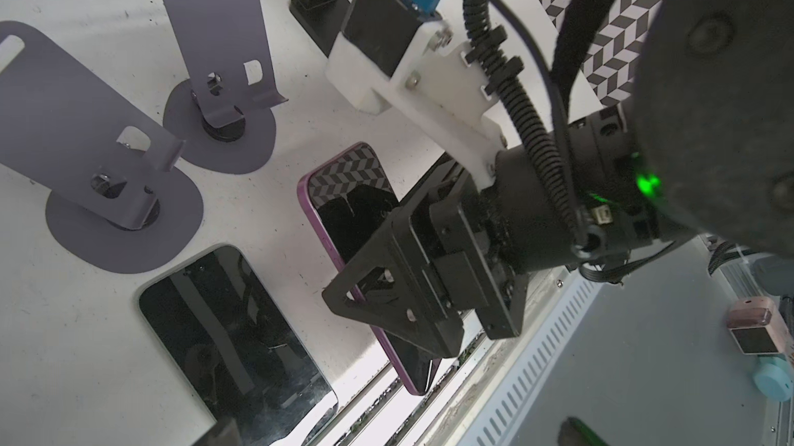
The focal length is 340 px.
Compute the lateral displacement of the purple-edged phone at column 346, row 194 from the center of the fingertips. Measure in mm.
22 mm to the left

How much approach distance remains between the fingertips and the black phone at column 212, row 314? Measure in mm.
Approximately 134 mm

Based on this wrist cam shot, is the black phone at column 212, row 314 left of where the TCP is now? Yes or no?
Yes

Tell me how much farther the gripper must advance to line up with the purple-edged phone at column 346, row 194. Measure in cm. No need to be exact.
Approximately 13 cm

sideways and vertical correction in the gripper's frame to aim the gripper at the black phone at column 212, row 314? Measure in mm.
124 mm to the left, 73 mm down

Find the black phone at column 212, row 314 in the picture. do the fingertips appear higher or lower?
Lower

